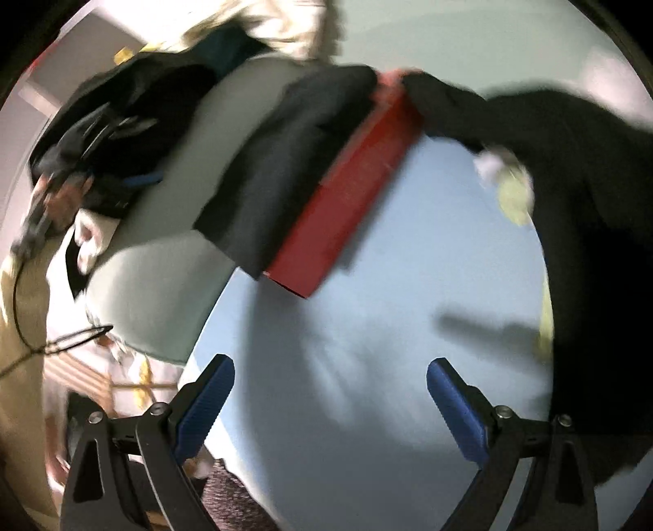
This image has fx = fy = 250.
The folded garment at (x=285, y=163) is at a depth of 23.8 centimeters.
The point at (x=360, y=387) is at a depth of 24.4 centimeters.
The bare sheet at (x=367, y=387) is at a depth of 24.0 centimeters.
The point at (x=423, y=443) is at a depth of 18.5 centimeters.
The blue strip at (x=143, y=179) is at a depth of 25.9 centimeters.
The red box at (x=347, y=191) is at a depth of 28.7 centimeters.
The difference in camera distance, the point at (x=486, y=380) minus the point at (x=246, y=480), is -8.4 centimeters.
